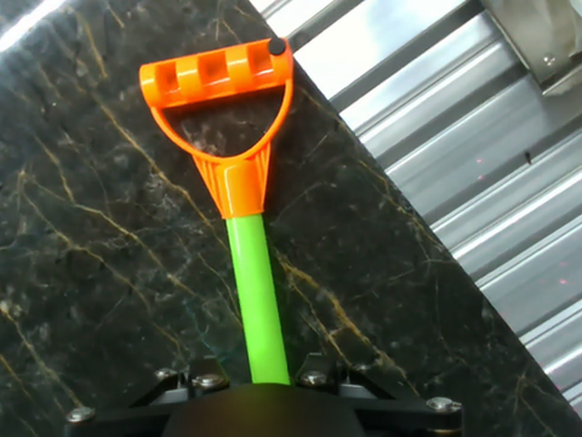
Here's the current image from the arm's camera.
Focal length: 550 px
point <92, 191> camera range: 30 cm
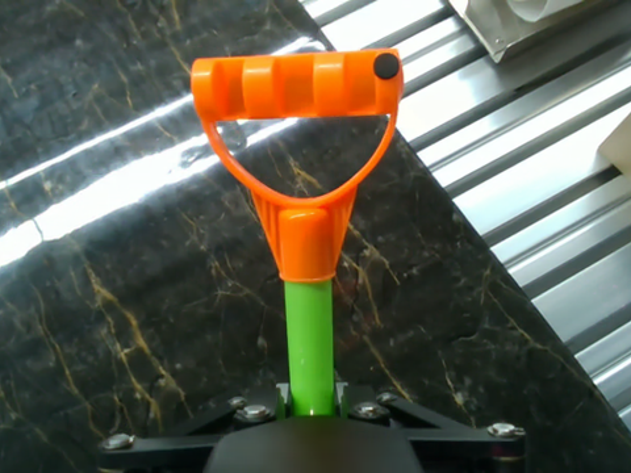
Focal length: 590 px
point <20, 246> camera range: 39 cm
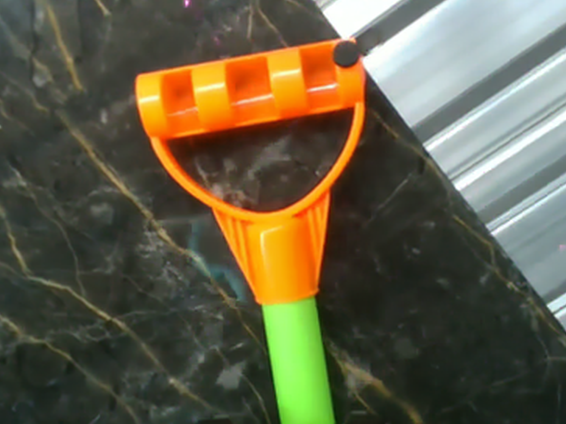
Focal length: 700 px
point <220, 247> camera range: 26 cm
